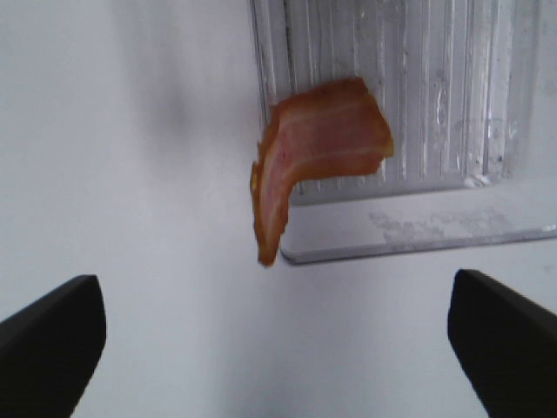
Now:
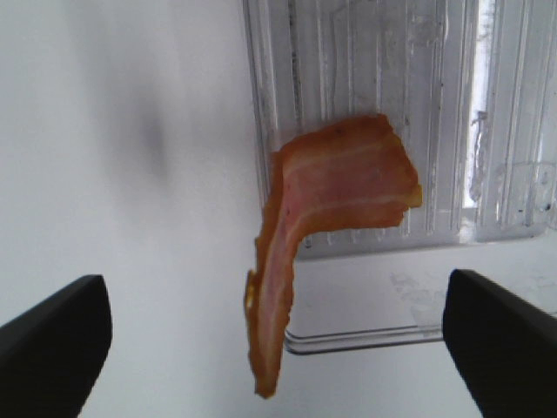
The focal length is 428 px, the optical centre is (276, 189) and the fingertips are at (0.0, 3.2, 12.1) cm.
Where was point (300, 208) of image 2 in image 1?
[294, 157]
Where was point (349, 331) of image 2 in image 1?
[334, 248]
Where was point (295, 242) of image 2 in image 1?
[290, 183]
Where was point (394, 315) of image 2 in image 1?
[370, 238]
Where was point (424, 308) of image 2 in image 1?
[394, 233]
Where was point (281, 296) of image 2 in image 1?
[278, 209]
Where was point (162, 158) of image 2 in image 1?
[183, 129]
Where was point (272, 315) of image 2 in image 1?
[271, 214]
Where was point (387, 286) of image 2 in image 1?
[366, 221]
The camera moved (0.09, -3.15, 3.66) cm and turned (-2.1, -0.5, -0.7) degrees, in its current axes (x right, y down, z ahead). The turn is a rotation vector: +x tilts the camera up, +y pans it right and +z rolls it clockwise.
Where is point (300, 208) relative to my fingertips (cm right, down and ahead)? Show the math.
Same point in image 1: (294, 157)
Lens distortion: small
With the camera's turn undone = (294, 157) rotated by (2.1, 0.5, 0.7) degrees = (298, 141)
Disparity in y = 141 - 208 = -67 px
Pixels from centre = 141 - 189 = -48 px
Depth = (focal length · move down - pixels from centre · move ahead) / disparity = (428 · (-3.15) - (-48) · 3.66) / (-67) = (-1348.2 - (-175.68)) / (-67) = -1172.52 / (-67) = 17.5 cm
Right of the camera = (x - centre x) · depth / focal length = (300 - 276) · 17.5 / 428 = 1.0 cm
Down from the camera = (y - centre y) · depth / focal length = (208 - 189) · 17.5 / 428 = 0.8 cm
From the fingertips = (right, down, depth) - fingertips = (1.0, 0.8, 17.5) - (0.0, 3.2, 12.1) = (1.0, -2.4, 5.4) cm
Between the fingers? no
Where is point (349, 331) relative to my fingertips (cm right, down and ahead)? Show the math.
Same point in image 1: (334, 248)
Lens distortion: small
With the camera's turn undone = (334, 248) rotated by (2.1, 0.5, 0.7) degrees = (337, 233)
Disparity in y = 233 - 331 = -98 px
Pixels from centre = 233 - 189 = 44 px
Depth = (focal length · move down - pixels from centre · move ahead) / disparity = (428 · (-3.15) - 44 · 3.66) / (-98) = (-1348.2 - 161.04) / (-98) = -1509.24 / (-98) = 15.4 cm
Right of the camera = (x - centre x) · depth / focal length = (349 - 276) · 15.4 / 428 = 2.6 cm
Down from the camera = (y - centre y) · depth / focal length = (331 - 189) · 15.4 / 428 = 5.1 cm
From the fingertips = (right, down, depth) - fingertips = (2.6, 5.1, 15.4) - (0.0, 3.2, 12.1) = (2.6, 1.9, 3.3) cm
Between the fingers? no
